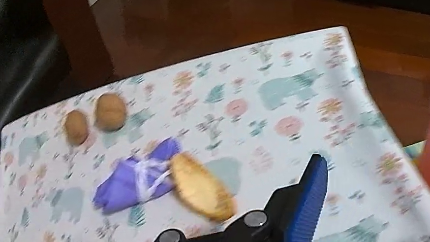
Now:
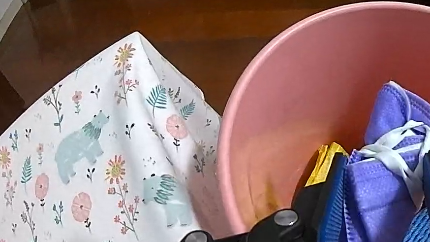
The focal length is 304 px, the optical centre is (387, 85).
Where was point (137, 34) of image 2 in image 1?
[343, 28]
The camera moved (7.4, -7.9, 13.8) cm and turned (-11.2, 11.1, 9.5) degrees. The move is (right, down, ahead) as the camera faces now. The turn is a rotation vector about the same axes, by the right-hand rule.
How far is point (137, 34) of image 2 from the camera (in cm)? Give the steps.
In image 1: (343, 28)
Lens distortion: too large to triangulate
Estimated depth ≈ 18.8 cm
